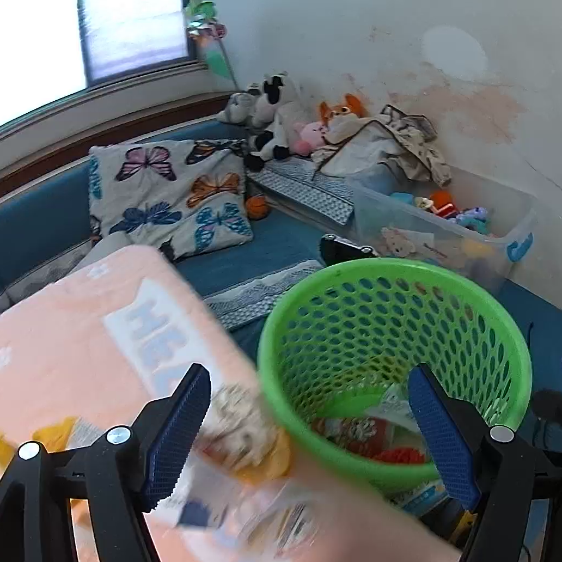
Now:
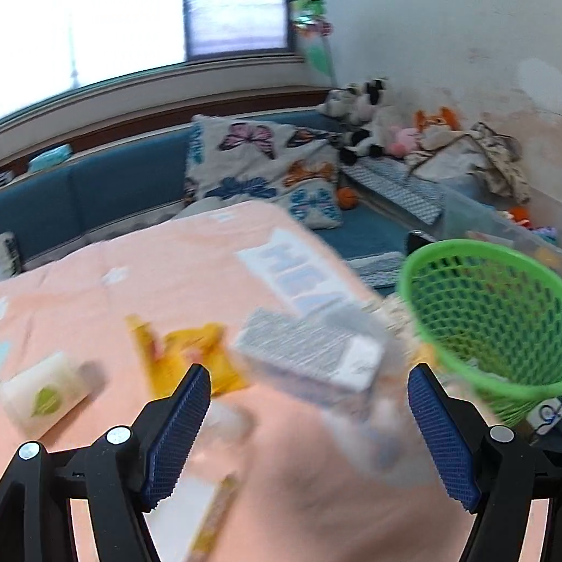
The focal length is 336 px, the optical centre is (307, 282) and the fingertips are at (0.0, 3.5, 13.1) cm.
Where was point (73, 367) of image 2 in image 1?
out of view
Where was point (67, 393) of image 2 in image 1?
out of view
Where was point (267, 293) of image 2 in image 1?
[127, 368]
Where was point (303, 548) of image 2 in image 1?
out of view
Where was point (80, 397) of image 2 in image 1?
out of view
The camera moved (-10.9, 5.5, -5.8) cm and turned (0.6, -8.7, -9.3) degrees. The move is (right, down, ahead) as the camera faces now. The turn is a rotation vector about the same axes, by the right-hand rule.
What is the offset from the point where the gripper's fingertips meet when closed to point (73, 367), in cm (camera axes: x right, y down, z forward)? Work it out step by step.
In image 1: out of view, so can't triangulate
Estimated depth ≈ 24.1 cm
Right of the camera ≈ -21.0 cm
Down from the camera ≈ 7.7 cm
From the fingertips = (right, down, depth) − fingertips = (-21.0, 7.7, 24.1) − (0.0, 3.5, 13.1) = (-21.0, 4.2, 11.0) cm
Between the fingers? no
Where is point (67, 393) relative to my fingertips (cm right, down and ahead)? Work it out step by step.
In image 1: out of view, so can't triangulate
Estimated depth ≈ 22.9 cm
Right of the camera ≈ -21.2 cm
Down from the camera ≈ 9.9 cm
From the fingertips = (right, down, depth) − fingertips = (-21.2, 9.9, 22.9) − (0.0, 3.5, 13.1) = (-21.2, 6.4, 9.8) cm
Between the fingers? no
